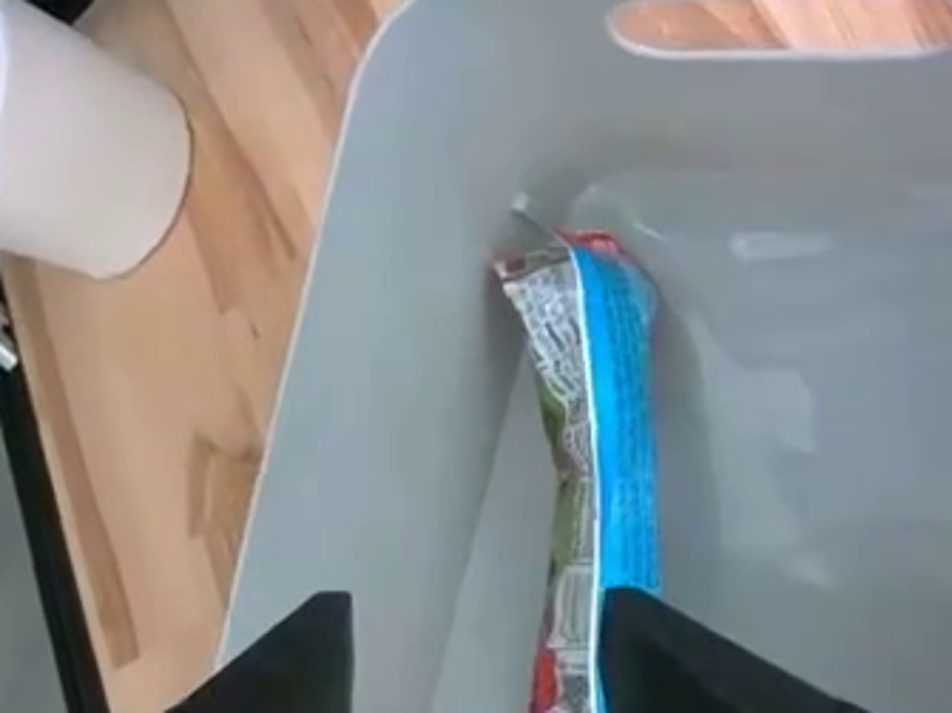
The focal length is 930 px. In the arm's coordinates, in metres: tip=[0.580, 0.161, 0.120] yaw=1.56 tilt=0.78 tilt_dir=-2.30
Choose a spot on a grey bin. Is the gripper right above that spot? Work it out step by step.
Grey bin: pixel (933, 231)
Where the gripper would land: (771, 617)
Error right in the picture: about 0.036 m
Error up in the picture: about 0.077 m
Picture right, in the arm's axes = (cos(yaw), sin(yaw)) = (cos(1.56), sin(1.56)) = (0.011, 1.000)
Picture up, in the arm's axes = (-sin(yaw), cos(yaw)) = (-1.000, 0.011)
Move = error right * picture right + error up * picture up = 0.036 * (0.011, 1.000) + 0.077 * (-1.000, 0.011) = (-0.077, 0.037) m
Goal = tip + move = (0.580, 0.161) + (-0.077, 0.037) = (0.503, 0.198) m
Length of the move = sqrt((-0.077)^2 + 0.037^2) = 0.085 m
Lined up (within 0.02 m)? 0.085 >= 0.02, so no
